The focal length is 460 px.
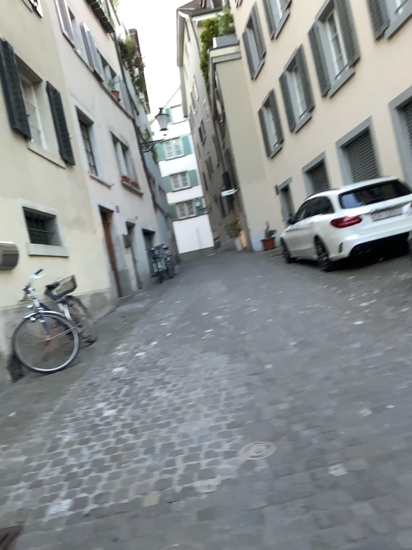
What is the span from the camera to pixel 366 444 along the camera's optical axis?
7.41 feet

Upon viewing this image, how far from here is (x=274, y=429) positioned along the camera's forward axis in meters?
2.61

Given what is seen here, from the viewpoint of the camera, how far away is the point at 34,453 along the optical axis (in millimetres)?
2988

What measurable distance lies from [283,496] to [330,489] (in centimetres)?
21

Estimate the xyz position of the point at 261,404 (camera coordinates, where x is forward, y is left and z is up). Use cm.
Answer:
(301, -37, -88)

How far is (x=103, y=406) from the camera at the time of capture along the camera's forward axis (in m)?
3.55

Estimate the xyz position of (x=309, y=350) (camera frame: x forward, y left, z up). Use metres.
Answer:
(3.87, -0.88, -0.68)

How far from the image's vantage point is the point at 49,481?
2.59 metres

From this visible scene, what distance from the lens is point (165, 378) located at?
394cm

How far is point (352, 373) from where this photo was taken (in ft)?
10.4

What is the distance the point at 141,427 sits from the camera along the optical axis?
3.01 m

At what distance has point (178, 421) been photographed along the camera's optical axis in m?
3.00

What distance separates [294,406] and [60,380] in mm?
2571

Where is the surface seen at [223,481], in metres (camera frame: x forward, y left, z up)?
(2.21, -0.09, -1.02)

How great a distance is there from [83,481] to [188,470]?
604 millimetres
